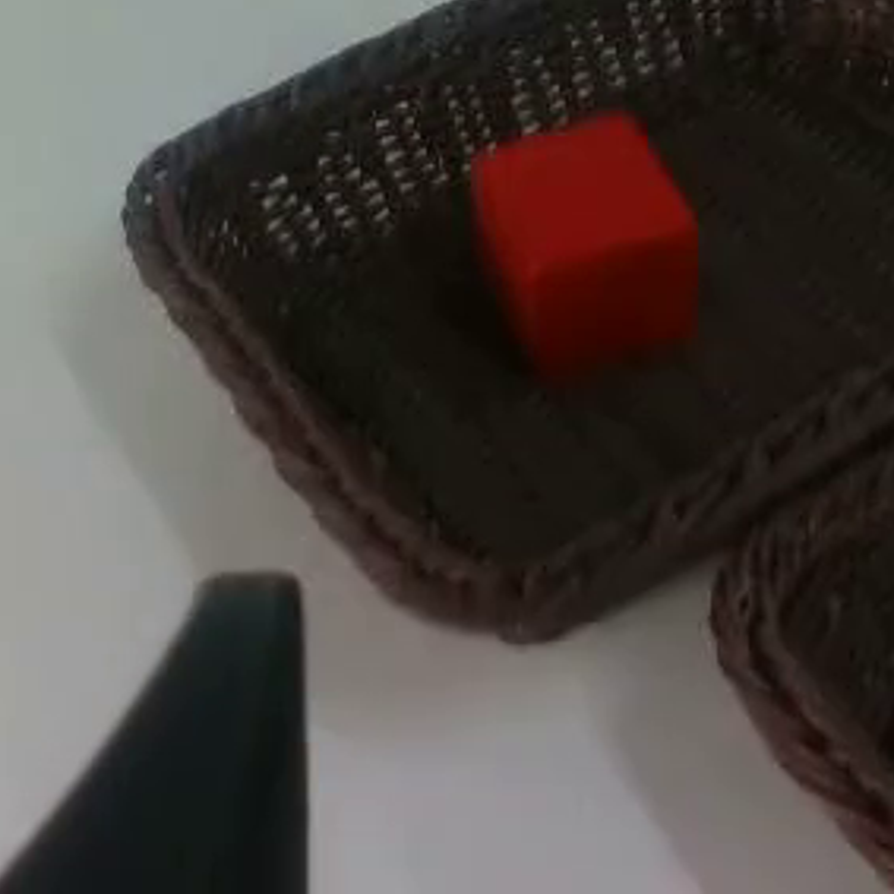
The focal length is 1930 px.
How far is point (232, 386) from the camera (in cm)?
50.3
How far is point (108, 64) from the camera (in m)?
0.696
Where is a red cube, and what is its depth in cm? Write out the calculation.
Position in the image: (585, 229)
Endpoints: (558, 131), (625, 358)
Size in pixels = sqrt((625 - 558)^2 + (358 - 131)^2) = 237 px
Physical size ≈ 6.8 cm
Distance = focal length * physical size / size in pixels = 1930 * 6.8 / 237 = 55.4 cm
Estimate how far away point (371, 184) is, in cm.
59.5
